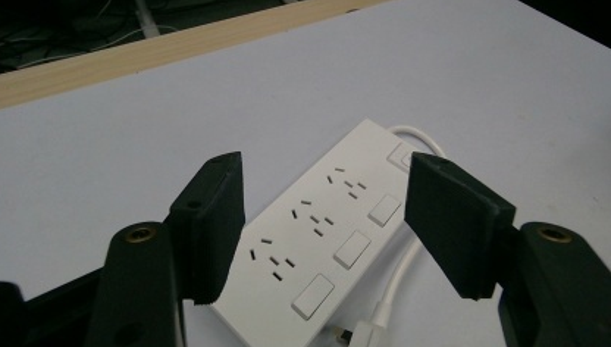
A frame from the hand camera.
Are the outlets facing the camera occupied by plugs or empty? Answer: The outlets facing the camera are empty.
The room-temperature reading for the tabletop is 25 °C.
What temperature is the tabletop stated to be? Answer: 25 °C
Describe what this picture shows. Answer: Two dark gripper jaws are spread above a white power strip with a white cord, lying on a pale tabletop with a wooden-coloured edge.
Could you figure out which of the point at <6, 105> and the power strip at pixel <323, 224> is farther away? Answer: Between the point at <6, 105> and the power strip at pixel <323, 224>, the object deeper in the scene is the point at <6, 105>.
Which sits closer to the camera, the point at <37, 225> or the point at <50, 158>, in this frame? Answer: Between the point at <37, 225> and the point at <50, 158>, the lens is nearest to the point at <37, 225>.
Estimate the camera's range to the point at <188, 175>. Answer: Seen from the camera, the point at <188, 175> lies at a depth of 286 mm.
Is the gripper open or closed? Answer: It is open.
